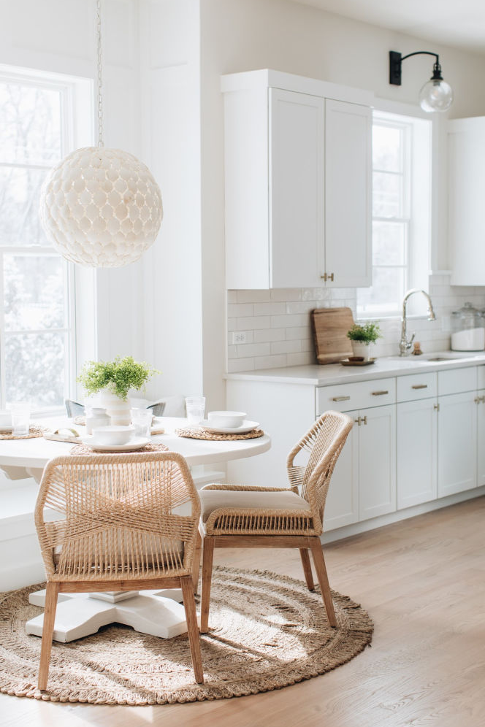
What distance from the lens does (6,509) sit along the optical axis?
412cm

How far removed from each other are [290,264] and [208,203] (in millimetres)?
535

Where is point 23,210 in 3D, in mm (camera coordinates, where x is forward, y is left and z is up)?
(4611, 1093, 765)

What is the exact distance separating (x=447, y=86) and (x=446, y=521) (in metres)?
2.40

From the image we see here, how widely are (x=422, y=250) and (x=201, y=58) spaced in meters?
2.28

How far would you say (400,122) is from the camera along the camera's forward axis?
20.3ft

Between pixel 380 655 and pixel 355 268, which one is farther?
pixel 355 268

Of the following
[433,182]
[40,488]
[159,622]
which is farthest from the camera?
[433,182]

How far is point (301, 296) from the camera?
5421mm

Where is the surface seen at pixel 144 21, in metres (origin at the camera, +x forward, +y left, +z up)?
(4.91, 0.53, 1.83)

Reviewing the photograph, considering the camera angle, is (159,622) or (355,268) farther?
(355,268)

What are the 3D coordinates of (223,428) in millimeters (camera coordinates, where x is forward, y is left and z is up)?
(3533, 71, -249)

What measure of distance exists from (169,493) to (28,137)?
2.41 meters

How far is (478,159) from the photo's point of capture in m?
6.30

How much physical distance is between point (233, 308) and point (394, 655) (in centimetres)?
222

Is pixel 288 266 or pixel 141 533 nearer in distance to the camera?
pixel 141 533

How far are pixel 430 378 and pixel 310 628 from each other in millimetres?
2138

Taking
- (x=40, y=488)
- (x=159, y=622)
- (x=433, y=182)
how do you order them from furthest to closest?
(x=433, y=182), (x=159, y=622), (x=40, y=488)

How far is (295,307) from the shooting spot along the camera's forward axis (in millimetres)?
5383

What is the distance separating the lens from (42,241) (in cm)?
471

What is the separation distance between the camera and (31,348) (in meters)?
4.71

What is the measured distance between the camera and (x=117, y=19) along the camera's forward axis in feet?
15.8

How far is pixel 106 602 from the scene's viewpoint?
12.1 feet
